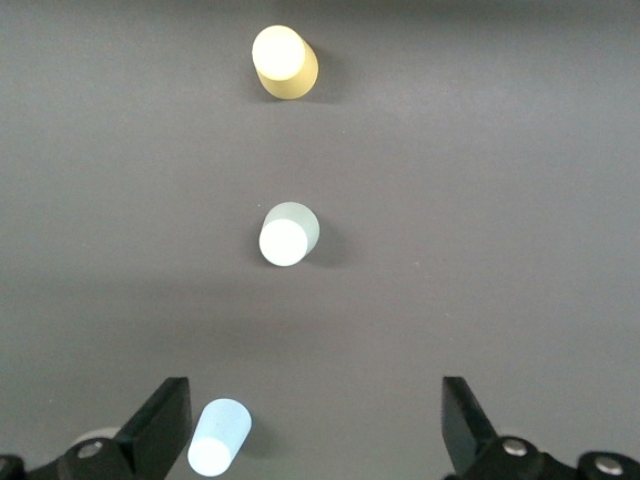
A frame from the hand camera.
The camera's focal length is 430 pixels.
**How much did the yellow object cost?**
I can't tell from the photo how much the yellow object cost.

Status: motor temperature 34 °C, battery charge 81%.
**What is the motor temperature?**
The motor temperature is 34 °C.

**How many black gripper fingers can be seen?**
Two black gripper fingers can be seen.

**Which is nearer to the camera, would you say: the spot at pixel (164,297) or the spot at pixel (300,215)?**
The spot at pixel (300,215) is nearer the lens.

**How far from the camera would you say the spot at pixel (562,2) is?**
I'd estimate 51.5 centimetres.

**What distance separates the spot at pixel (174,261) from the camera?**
Somewhere near 60.3 centimetres.

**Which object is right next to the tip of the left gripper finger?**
A pale blue cylinder is right next to the tip of the left gripper finger.

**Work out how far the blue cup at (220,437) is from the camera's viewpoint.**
Looks like 56.5 centimetres.

